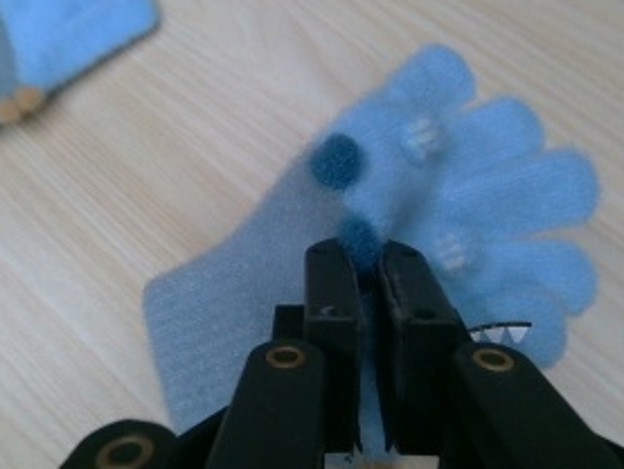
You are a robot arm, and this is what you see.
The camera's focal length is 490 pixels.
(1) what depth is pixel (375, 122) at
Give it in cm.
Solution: It's about 10.2 cm away.
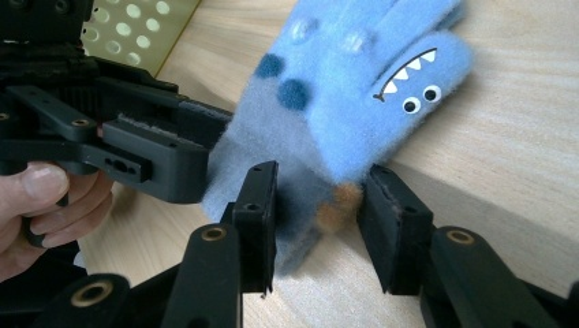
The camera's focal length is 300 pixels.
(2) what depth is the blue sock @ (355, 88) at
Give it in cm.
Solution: It's about 11.5 cm away.
